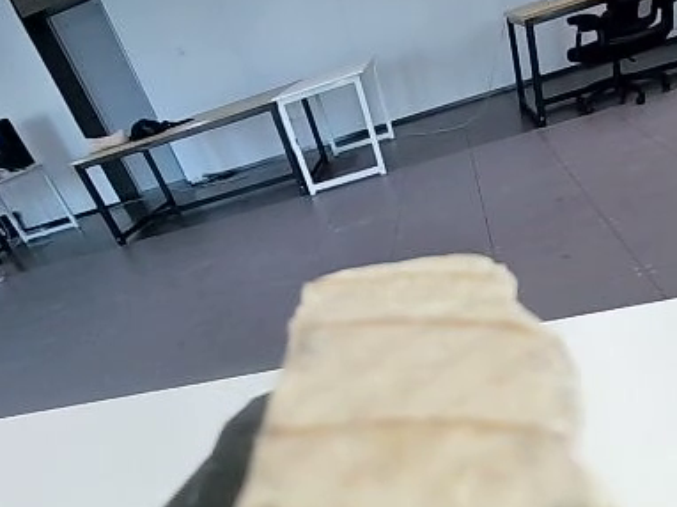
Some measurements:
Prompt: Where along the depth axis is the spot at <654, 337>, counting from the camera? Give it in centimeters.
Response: That's 32.5 cm.

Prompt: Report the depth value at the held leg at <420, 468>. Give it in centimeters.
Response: That's 6.1 cm.

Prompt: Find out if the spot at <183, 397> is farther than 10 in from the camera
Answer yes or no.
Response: yes

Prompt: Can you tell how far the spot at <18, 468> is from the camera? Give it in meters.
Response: Estimated at 0.473 m.

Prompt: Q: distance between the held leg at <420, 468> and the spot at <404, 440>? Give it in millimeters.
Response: Somewhere around 5 mm.

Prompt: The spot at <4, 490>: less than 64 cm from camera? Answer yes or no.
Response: yes

